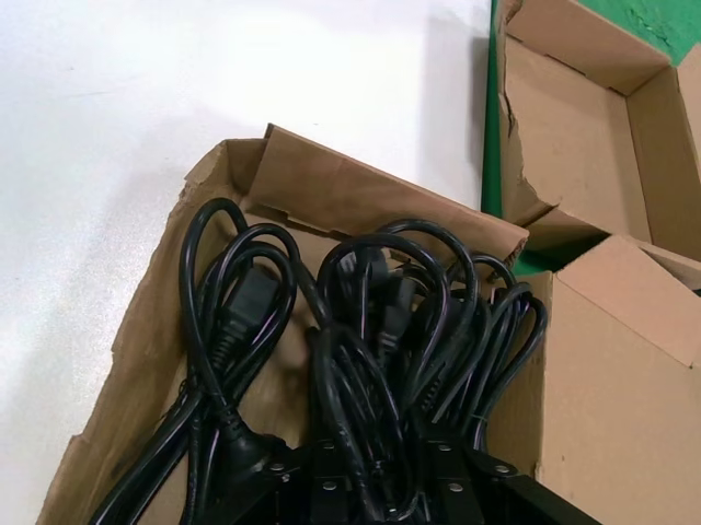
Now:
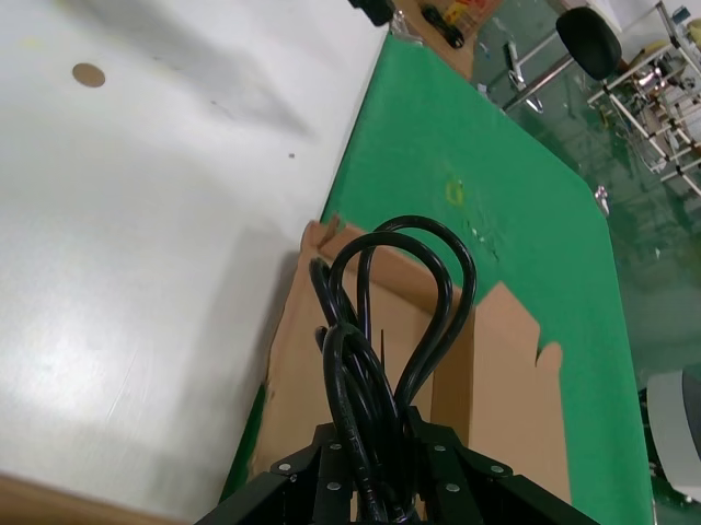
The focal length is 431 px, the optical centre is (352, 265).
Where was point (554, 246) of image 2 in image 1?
out of view
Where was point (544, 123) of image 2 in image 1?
out of view
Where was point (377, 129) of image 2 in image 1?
out of view
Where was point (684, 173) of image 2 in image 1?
out of view
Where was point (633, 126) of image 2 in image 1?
out of view
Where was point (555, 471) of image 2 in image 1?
out of view
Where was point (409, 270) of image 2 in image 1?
[602, 33]
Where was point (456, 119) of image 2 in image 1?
out of view
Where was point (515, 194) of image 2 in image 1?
out of view
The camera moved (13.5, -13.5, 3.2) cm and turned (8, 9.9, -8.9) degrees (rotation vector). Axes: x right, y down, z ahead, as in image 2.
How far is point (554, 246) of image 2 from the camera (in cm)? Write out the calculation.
Match in image 1: out of view, so can't triangulate
Estimated depth ≈ 73.5 cm
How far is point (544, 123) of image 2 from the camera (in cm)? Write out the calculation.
Match in image 1: out of view, so can't triangulate
Estimated depth ≈ 327.5 cm
